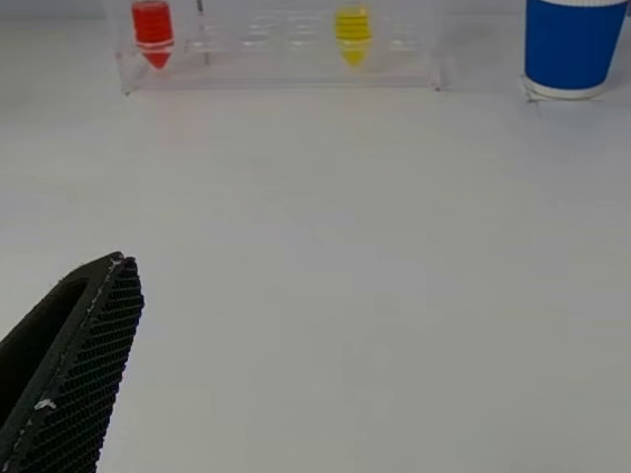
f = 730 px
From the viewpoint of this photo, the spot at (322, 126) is 49.4 centimeters away.
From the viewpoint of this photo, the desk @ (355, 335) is 31.8 centimeters away.
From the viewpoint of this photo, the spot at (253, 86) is 55.5 centimeters away.
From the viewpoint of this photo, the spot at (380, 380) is 29.4 centimeters away.
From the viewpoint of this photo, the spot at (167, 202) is 42.0 centimeters away.
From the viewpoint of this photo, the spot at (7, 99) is 55.2 centimeters away.
